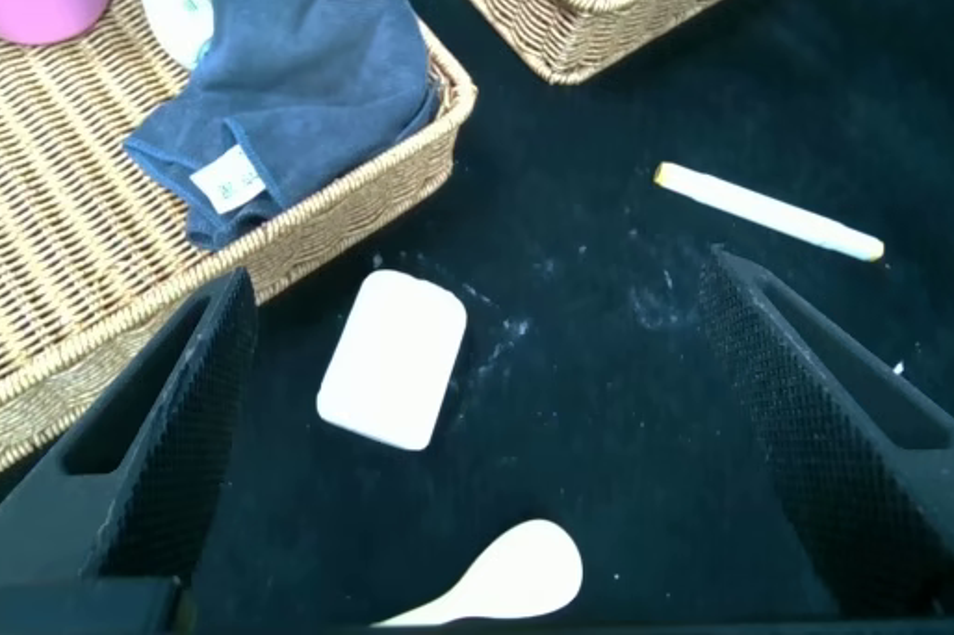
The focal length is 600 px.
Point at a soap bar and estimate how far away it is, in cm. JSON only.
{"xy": [385, 385], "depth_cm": 29.8}
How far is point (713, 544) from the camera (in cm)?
31.0
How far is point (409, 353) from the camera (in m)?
0.305
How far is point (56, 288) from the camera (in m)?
0.307
